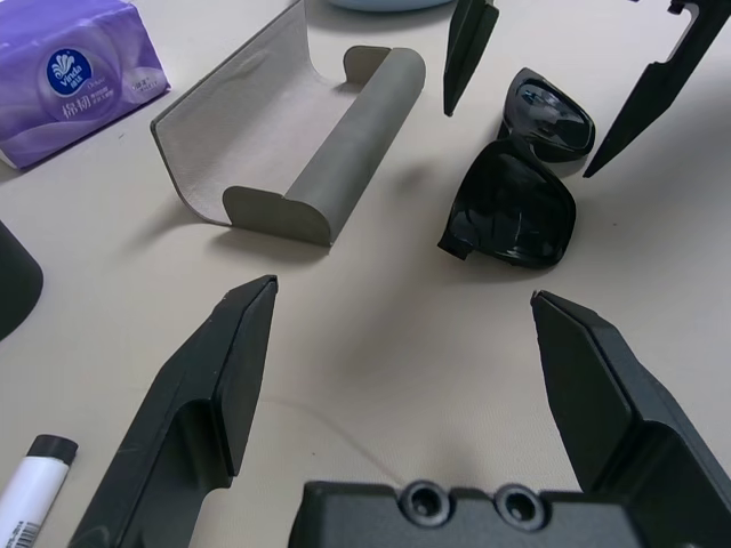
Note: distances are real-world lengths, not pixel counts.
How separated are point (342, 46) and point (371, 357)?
28.8 centimetres

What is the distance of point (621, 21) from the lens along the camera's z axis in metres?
0.342

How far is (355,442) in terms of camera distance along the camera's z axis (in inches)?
6.08

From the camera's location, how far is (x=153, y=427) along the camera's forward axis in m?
0.073

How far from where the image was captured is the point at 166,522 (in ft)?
0.231

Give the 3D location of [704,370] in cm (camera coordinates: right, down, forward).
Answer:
(12.2, 3.4, 15.9)

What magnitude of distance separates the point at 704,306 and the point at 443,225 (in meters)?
0.112

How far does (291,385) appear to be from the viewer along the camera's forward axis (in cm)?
17.1

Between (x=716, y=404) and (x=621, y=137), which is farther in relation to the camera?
(x=621, y=137)

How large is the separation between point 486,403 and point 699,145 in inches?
7.79

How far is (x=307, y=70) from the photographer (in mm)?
320

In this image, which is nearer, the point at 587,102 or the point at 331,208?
the point at 331,208

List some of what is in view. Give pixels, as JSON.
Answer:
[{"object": "grey glasses case", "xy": [353, 150]}, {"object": "light-blue plate", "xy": [382, 3]}]

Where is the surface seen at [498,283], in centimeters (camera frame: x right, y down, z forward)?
(5.8, 0.3, 19.4)

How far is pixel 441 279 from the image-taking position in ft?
0.650

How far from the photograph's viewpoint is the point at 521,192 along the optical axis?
20.6 centimetres

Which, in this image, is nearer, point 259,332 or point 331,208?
point 259,332
